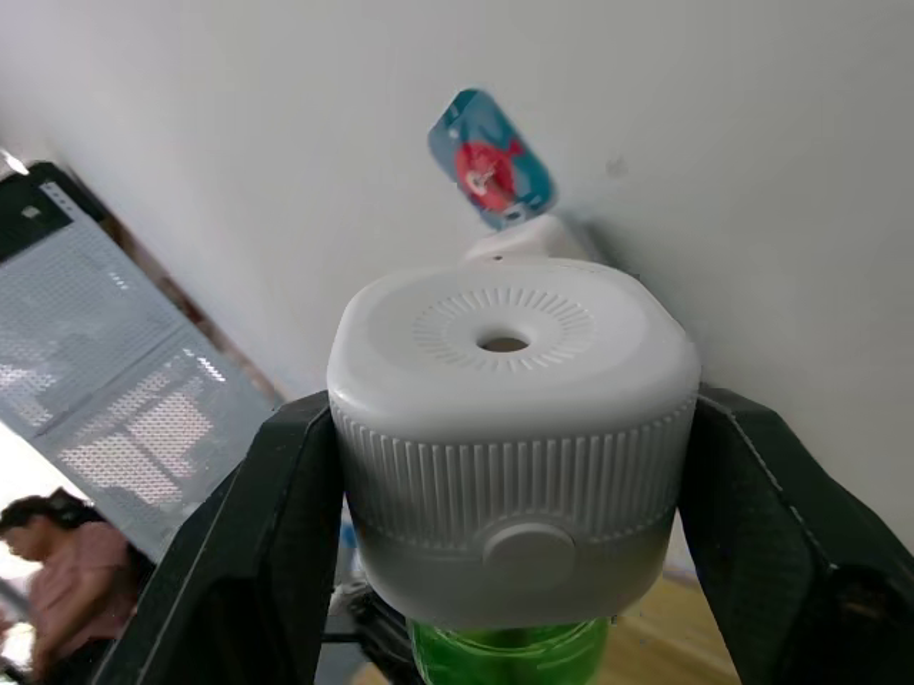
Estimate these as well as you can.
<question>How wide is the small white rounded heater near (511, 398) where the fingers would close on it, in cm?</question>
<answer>4.8 cm</answer>
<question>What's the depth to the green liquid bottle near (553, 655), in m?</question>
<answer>0.092 m</answer>
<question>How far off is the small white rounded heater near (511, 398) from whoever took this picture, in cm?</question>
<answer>7.1 cm</answer>
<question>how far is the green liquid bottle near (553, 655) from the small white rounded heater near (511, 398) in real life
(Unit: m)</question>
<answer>0.051 m</answer>
